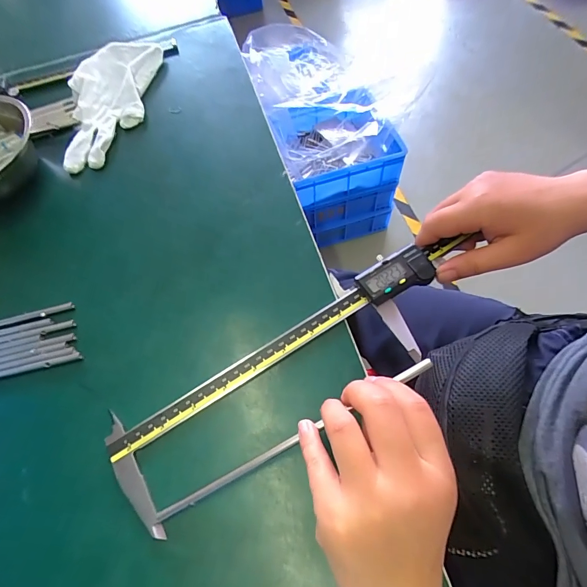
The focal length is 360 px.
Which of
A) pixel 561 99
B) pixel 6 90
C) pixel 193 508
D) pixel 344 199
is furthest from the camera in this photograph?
pixel 561 99

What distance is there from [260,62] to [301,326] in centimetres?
118.8

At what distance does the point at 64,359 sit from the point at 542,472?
387 millimetres

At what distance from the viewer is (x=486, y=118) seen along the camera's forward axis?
1.30 metres

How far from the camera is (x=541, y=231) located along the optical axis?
10.20 inches

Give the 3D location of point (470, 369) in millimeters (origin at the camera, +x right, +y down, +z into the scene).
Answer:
(166, 72, 342)

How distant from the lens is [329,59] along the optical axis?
4.287ft

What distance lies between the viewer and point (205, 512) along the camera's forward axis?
238 mm

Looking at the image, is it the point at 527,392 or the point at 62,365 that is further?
the point at 527,392

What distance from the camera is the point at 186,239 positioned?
0.33 metres

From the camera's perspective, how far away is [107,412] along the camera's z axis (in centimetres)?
27.0

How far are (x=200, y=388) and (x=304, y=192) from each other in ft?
2.40

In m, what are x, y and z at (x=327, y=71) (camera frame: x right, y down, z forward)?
(0.122, -0.790, 1.298)

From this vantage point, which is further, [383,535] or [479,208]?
[479,208]

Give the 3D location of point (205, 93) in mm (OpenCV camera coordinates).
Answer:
(-98, -223, 406)

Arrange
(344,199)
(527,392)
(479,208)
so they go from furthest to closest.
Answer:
(344,199) → (527,392) → (479,208)

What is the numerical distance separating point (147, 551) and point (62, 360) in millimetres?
154

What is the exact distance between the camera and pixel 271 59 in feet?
3.98

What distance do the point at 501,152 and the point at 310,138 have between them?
2.607ft

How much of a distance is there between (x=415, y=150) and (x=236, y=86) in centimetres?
101.2

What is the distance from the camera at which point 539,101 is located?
4.225 ft

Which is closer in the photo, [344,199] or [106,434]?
[106,434]

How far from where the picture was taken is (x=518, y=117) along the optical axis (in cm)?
129.7
